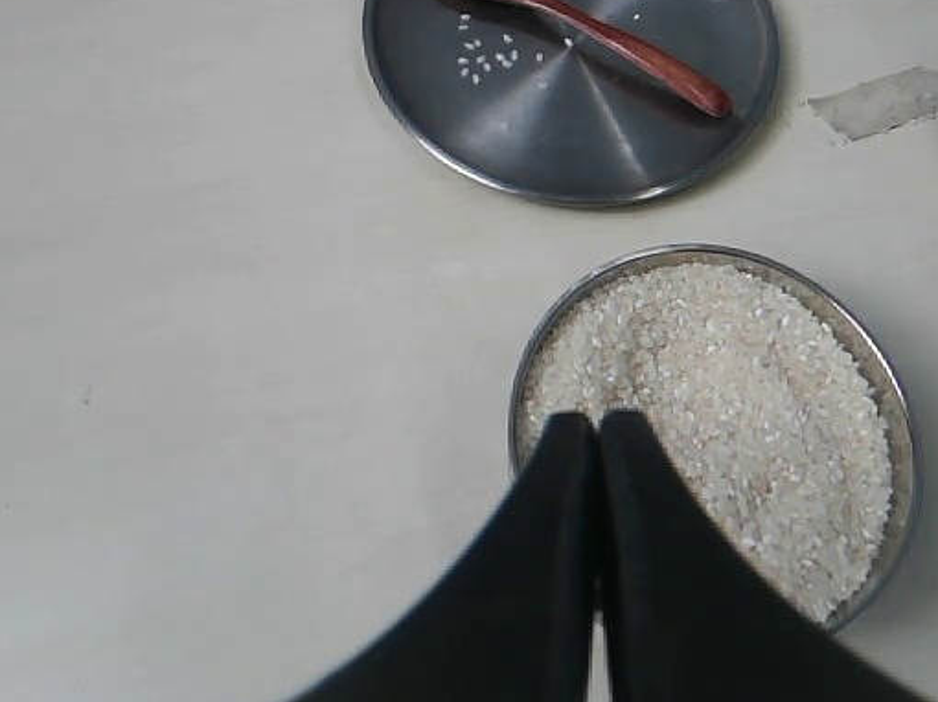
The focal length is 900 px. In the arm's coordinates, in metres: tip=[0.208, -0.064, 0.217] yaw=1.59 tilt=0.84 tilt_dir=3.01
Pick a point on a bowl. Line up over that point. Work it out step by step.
Bowl: pixel (896, 412)
Spot straight below the gripper: (482, 619)
Offset right in the picture ≈ 0.136 m
Offset up in the picture ≈ 0.063 m
Picture right, in the arm's axes = (cos(yaw), sin(yaw)) = (cos(1.59), sin(1.59)) = (-0.019, 1.000)
Picture up, in the arm's axes = (-sin(yaw), cos(yaw)) = (-1.000, -0.019)
Move = offset right × picture right + offset up × picture up = 0.136 × (-0.019, 1.000) + 0.063 × (-1.000, -0.019) = (-0.066, 0.135) m
Goal = tip + move = (0.208, -0.064) + (-0.066, 0.135) = (0.142, 0.071) m
Distance to move = √((-0.066)² + 0.135²) = 0.150 m
Lined up already (within 0.02 m)? 0.150 ≥ 0.02, so no
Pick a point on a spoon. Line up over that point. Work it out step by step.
Spoon: pixel (572, 15)
Spot straight below the gripper: (482, 619)
Offset right in the picture ≈ 0.029 m
Offset up in the picture ≈ 0.270 m
Picture right, in the arm's axes = (cos(yaw), sin(yaw)) = (cos(1.59), sin(1.59)) = (-0.019, 1.000)
Picture up, in the arm's axes = (-sin(yaw), cos(yaw)) = (-1.000, -0.019)
Move = offset right × picture right + offset up × picture up = 0.029 × (-0.019, 1.000) + 0.270 × (-1.000, -0.019) = (-0.271, 0.024) m
Goal = tip + move = (0.208, -0.064) + (-0.271, 0.024) = (-0.063, -0.040) m
Distance to move = √((-0.271)² + 0.024²) = 0.272 m
Lined up already (within 0.02 m)? 0.272 ≥ 0.02, so no
